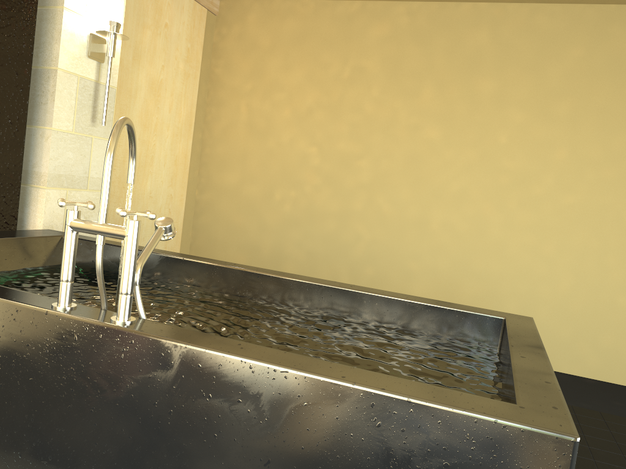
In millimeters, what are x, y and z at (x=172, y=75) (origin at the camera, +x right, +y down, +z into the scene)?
(-1109, -1194, 4287)

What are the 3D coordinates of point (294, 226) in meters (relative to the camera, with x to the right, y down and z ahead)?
(-0.16, 0.00, 4.61)

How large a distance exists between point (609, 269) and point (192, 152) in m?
3.42

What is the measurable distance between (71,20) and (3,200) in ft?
3.29

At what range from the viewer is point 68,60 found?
2.84 m

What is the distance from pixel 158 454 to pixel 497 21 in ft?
12.9

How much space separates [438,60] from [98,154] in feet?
8.55

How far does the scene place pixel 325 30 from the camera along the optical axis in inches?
176

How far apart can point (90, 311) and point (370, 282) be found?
3327 millimetres

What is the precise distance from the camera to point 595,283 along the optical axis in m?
3.90

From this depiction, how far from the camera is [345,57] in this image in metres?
4.43

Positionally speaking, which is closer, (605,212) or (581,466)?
(581,466)

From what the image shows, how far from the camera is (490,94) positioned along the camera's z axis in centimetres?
409

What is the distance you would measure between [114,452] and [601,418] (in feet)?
9.63

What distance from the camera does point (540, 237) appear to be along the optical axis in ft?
13.1

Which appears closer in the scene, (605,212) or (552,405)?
(552,405)

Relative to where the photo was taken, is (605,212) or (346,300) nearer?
(346,300)

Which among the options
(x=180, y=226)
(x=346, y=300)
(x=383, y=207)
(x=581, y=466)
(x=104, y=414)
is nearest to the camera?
(x=104, y=414)

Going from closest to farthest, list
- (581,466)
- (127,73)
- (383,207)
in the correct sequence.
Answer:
(581,466) < (127,73) < (383,207)

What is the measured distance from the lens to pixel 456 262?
13.8 feet

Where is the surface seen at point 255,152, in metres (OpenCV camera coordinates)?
(-0.50, -0.64, 4.70)

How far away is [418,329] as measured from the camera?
1.92 metres

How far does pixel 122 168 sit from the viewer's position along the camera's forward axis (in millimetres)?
3876
